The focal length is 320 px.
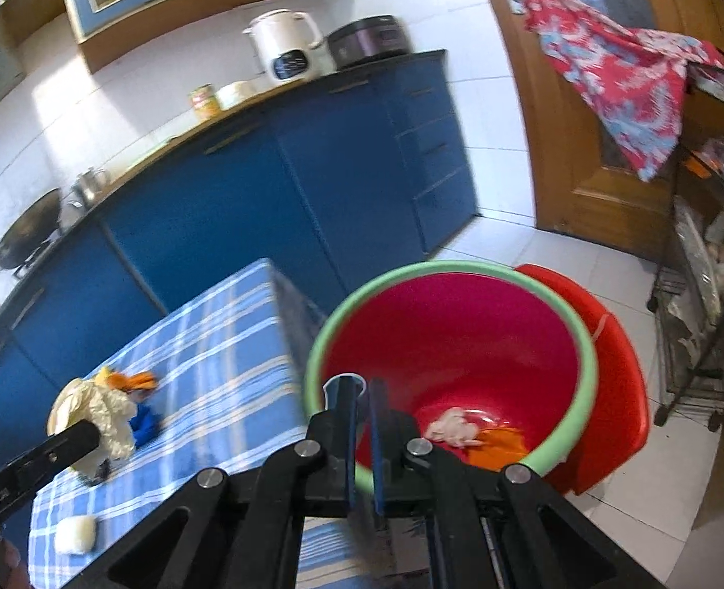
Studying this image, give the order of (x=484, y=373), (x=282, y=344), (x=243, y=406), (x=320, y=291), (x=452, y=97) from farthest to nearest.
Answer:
(x=452, y=97) → (x=320, y=291) → (x=484, y=373) → (x=282, y=344) → (x=243, y=406)

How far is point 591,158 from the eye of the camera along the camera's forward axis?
78.5 cm

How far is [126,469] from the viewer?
22.5 centimetres

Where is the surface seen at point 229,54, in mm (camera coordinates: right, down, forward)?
(-536, -981, 916)

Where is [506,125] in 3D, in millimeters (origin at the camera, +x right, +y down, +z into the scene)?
(548, -646, 982)

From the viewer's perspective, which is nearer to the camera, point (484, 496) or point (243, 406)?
point (484, 496)

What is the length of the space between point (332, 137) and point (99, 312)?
0.763m

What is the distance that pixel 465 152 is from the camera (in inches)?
47.05

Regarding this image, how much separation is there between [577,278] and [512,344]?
0.818 metres

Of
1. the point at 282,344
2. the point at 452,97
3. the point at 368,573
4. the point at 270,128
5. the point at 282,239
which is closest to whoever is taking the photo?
the point at 368,573

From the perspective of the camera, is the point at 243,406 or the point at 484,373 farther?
the point at 484,373

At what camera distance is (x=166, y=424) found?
260mm

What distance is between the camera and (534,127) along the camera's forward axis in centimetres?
87.3

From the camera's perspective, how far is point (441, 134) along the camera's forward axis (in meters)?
1.077

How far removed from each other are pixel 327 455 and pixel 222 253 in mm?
742

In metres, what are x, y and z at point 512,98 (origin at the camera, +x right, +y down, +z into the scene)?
(0.543, -0.714, 0.882)

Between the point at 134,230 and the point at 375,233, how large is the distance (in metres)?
0.720

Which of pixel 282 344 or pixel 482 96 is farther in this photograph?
pixel 482 96

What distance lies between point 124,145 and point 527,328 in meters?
1.299

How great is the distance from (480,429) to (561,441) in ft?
0.866

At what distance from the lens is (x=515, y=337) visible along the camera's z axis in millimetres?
318

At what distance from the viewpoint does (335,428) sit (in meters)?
0.088

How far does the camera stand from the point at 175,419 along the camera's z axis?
26.2 centimetres
